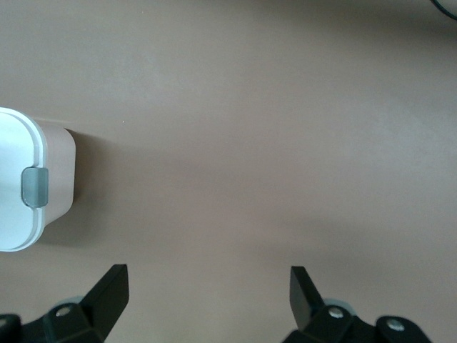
[request] lateral delta fingertips to the box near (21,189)
Answer in a sentence.
[reply] The off-center distance of the box from the gripper centerline is 324 mm to the left.
[request] Along the gripper's pointing direction, how far is the fingertip plane from the box? Answer in a sentence.
[reply] The remaining forward travel before the fingers are even with the box is 284 mm.
